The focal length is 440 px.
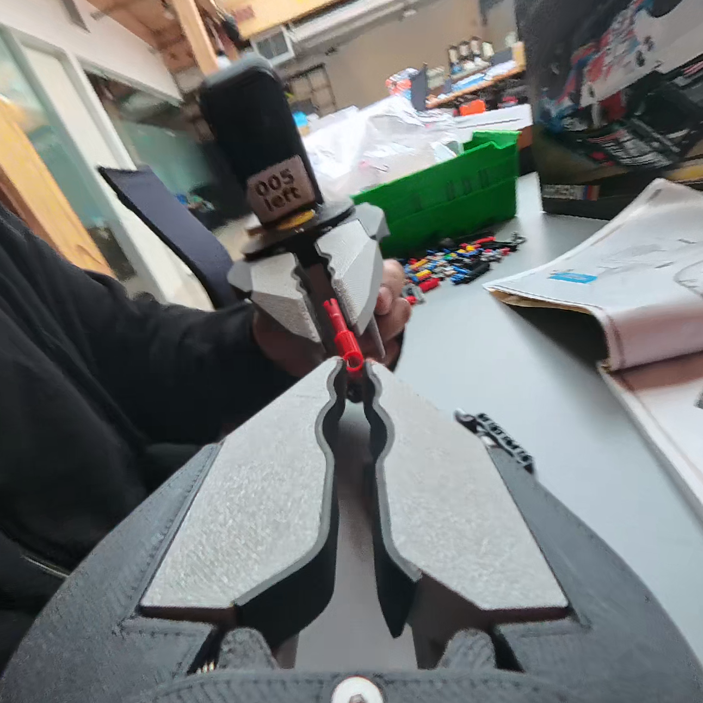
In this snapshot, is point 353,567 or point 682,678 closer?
point 682,678

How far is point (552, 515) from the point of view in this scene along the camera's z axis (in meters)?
0.076

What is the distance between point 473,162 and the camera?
60.2 cm

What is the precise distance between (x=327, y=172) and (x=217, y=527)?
0.705 meters

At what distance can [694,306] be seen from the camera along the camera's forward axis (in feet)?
0.806

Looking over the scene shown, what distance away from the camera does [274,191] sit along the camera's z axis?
11.25 inches

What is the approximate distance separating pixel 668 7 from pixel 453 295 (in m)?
0.272

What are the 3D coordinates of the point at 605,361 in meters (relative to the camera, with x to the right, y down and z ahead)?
(0.165, 0.008, 0.283)

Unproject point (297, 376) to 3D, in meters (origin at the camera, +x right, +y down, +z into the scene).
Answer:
(-0.039, 0.020, 0.320)

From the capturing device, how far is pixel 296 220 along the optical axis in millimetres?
286

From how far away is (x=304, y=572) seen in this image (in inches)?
2.58

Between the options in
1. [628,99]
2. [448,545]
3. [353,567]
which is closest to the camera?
[448,545]

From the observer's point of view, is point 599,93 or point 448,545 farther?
point 599,93

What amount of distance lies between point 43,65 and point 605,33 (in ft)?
17.348

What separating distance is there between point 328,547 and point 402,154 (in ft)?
2.338

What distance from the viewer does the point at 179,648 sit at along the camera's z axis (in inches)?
2.14

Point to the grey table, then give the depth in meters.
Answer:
[540, 380], 0.297 meters

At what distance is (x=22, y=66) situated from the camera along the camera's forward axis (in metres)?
3.936

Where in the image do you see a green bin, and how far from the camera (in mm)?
[449, 199], 623 mm
